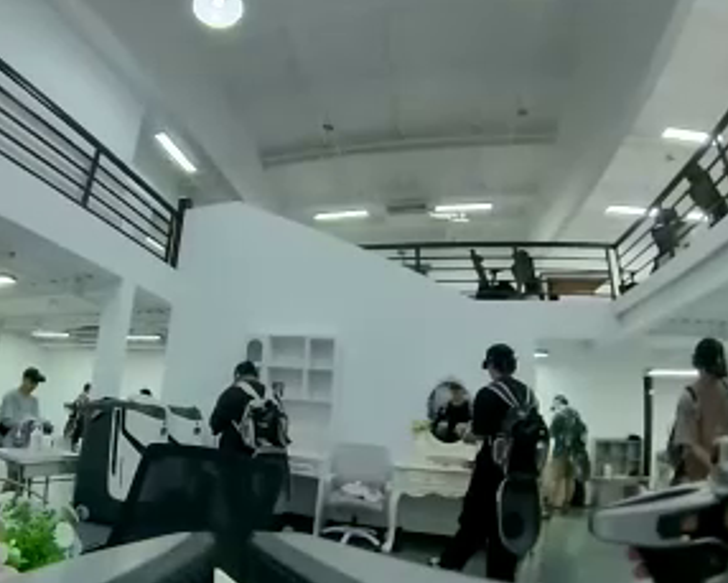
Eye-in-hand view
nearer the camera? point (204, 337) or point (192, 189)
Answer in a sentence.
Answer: Point (204, 337) is closest.
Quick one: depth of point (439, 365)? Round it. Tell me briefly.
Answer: 12 ft or so.
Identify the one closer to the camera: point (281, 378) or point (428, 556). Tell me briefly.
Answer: Should be point (428, 556).
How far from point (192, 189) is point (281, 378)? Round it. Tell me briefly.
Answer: Best guess: 15 ft.
